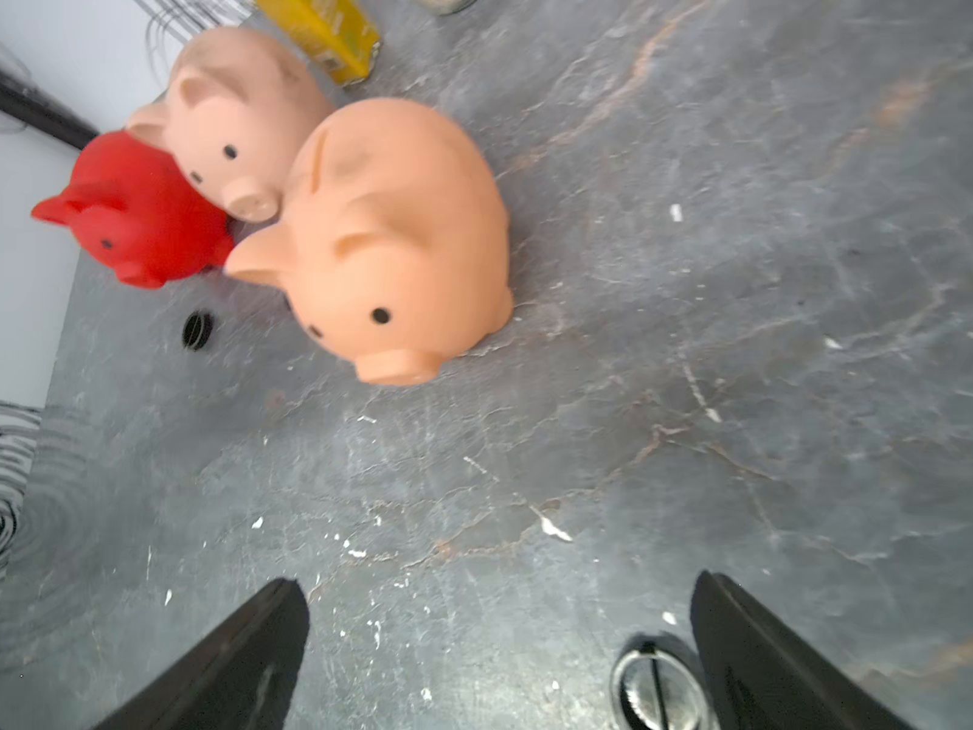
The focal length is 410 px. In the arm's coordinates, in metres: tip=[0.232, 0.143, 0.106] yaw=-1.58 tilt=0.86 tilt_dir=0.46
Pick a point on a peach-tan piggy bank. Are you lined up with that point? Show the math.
Peach-tan piggy bank: at (386, 247)
Going straight down, the gripper lands at: (606, 547)
Error right in the image ≈ -0.049 m
Error up in the image ≈ 0.100 m
Image right, in the arm's axes = (cos(yaw), sin(yaw)) = (cos(-1.58), sin(-1.58)) = (-0.009, -1.000)
Image up, in the arm's axes = (-sin(yaw), cos(yaw)) = (1.000, -0.009)
Move = error right × image right + error up × image up = -0.049 × (-0.009, -1.000) + 0.100 × (1.000, -0.009) = (0.100, 0.048) m
Goal = tip + move = (0.232, 0.143) + (0.100, 0.048) = (0.332, 0.191) m
Length of the move = √(0.100² + 0.048²) = 0.111 m
Lined up (within 0.02 m)? 0.111 ≥ 0.02, so no
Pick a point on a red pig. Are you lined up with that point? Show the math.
Red pig: at (139, 219)
Going straight down, the gripper lands at: (606, 547)
Error right in the image ≈ -0.325 m
Error up in the image ≈ 0.207 m
Image right, in the arm's axes = (cos(yaw), sin(yaw)) = (cos(-1.58), sin(-1.58)) = (-0.009, -1.000)
Image up, in the arm's axes = (-sin(yaw), cos(yaw)) = (1.000, -0.009)
Move = error right × image right + error up × image up = -0.325 × (-0.009, -1.000) + 0.207 × (1.000, -0.009) = (0.210, 0.323) m
Goal = tip + move = (0.232, 0.143) + (0.210, 0.323) = (0.442, 0.466) m
Length of the move = √(0.210² + 0.323²) = 0.385 m
Lined up (within 0.02 m)? 0.385 ≥ 0.02, so no
